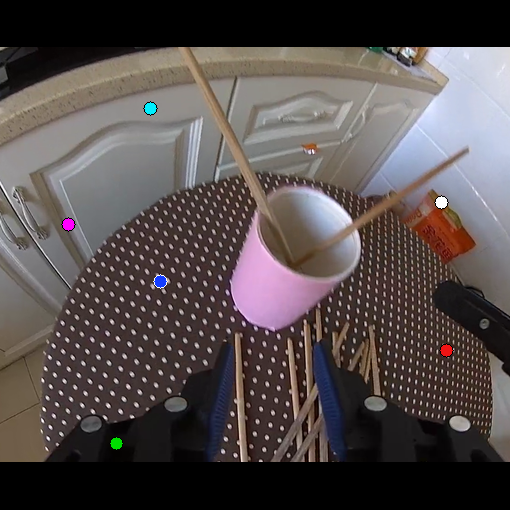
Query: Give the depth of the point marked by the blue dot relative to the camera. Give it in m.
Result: 0.267
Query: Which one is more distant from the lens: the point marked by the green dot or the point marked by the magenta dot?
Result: point marked by the magenta dot
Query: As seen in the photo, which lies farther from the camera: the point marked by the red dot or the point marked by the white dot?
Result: point marked by the white dot
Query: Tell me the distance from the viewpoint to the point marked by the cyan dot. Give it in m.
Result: 0.373
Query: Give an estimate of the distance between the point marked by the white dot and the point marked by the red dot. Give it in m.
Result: 0.839
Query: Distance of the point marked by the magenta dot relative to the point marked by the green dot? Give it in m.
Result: 0.519
